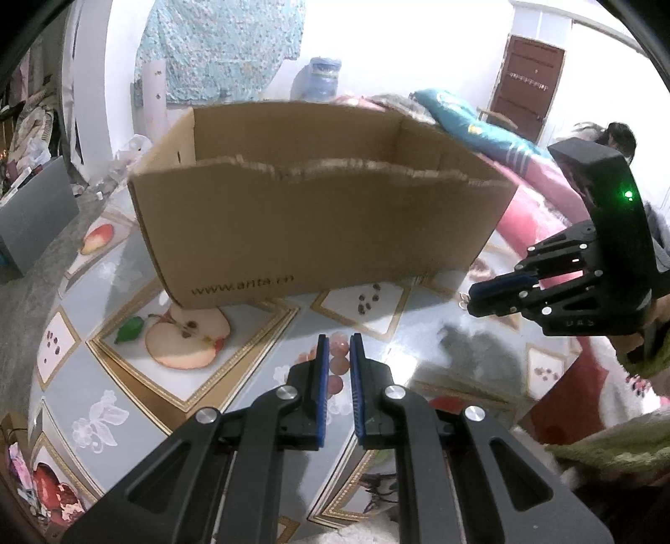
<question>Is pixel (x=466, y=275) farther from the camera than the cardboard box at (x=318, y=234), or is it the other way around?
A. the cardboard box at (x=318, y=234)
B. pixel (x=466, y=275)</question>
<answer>B</answer>
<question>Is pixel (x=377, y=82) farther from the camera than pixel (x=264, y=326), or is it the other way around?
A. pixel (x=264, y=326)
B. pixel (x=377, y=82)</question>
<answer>B</answer>
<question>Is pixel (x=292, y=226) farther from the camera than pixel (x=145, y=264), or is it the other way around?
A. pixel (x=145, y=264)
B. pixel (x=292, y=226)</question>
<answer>A</answer>
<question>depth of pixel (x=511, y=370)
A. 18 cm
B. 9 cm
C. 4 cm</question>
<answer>A</answer>
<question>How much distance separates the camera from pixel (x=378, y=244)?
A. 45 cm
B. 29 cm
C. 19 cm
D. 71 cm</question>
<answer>C</answer>
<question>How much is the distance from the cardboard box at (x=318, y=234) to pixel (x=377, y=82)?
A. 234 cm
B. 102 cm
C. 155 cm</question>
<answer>A</answer>
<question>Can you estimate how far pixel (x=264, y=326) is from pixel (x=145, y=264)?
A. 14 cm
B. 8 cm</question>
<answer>A</answer>
